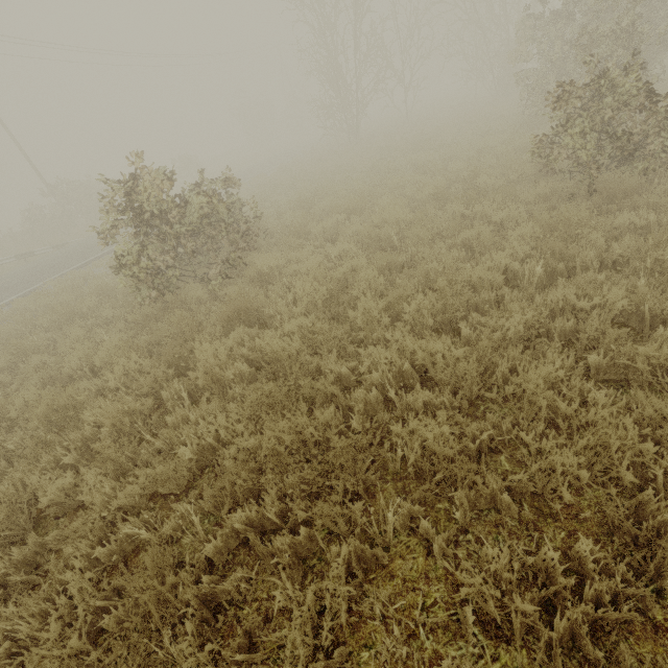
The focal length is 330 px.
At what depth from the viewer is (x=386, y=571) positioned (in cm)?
246

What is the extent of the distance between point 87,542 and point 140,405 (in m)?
1.54

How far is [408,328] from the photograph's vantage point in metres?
4.38

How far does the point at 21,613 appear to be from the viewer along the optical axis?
247 cm

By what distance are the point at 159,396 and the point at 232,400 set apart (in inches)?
50.7

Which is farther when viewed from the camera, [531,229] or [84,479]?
[531,229]

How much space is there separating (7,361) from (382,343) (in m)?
7.51

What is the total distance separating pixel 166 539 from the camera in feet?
10.3

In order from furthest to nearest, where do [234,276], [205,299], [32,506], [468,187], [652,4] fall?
[652,4] > [468,187] > [234,276] > [205,299] > [32,506]

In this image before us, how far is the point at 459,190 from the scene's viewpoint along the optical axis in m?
8.70

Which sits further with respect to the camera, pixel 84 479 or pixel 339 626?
pixel 84 479

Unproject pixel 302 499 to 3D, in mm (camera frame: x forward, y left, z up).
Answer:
(2932, 279, -1452)

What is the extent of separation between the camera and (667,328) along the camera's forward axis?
3.15 m

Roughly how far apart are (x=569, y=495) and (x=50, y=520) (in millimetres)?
5004

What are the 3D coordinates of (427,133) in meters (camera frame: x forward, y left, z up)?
(17.03, -4.76, 10.25)

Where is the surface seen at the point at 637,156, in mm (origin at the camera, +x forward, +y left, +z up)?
(5938, -5390, 3164)

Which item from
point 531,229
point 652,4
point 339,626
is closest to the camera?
point 339,626

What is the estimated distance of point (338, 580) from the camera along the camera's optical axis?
92.2 inches

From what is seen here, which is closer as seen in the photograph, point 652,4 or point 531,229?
point 531,229

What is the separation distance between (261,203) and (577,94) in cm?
1077

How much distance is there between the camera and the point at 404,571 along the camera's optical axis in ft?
7.86

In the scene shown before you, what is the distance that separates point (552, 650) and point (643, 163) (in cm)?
753

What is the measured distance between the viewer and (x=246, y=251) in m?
8.23
